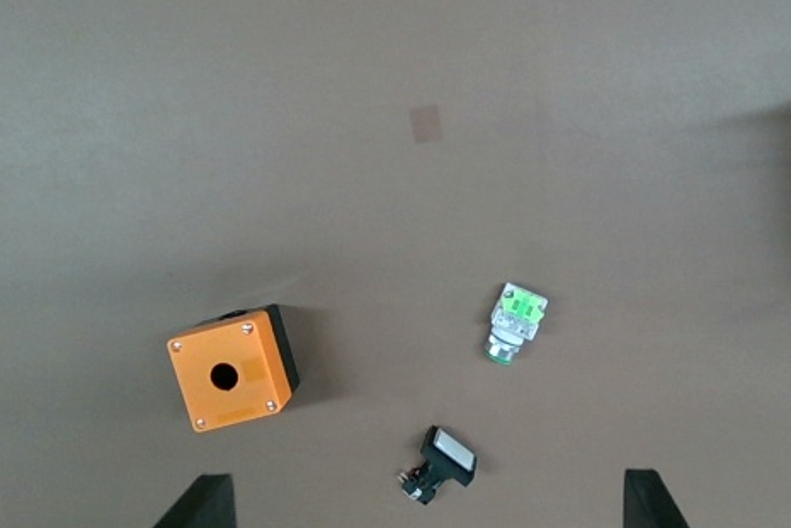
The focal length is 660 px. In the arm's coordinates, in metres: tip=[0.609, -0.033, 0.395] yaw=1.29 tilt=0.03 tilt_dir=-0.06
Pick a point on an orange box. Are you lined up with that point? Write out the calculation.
Orange box: pixel (233, 361)
Going straight down, the gripper lands at: (459, 254)
Gap right in the picture: about -0.174 m
Gap up in the picture: about -0.070 m
Picture right, in the arm's axes = (cos(yaw), sin(yaw)) = (cos(1.29), sin(1.29)) = (0.277, 0.961)
Picture up, in the arm's axes = (-sin(yaw), cos(yaw)) = (-0.961, 0.277)
Move = gap right * picture right + gap up * picture up = -0.174 * (0.277, 0.961) + (-0.070) * (-0.961, 0.277) = (0.019, -0.187) m
Target = tip + move = (0.609, -0.033) + (0.019, -0.187) = (0.628, -0.220) m
Length of the move = sqrt(0.019^2 + (-0.187)^2) = 0.188 m
Lined up (within 0.02 m)? 0.188 >= 0.02, so no
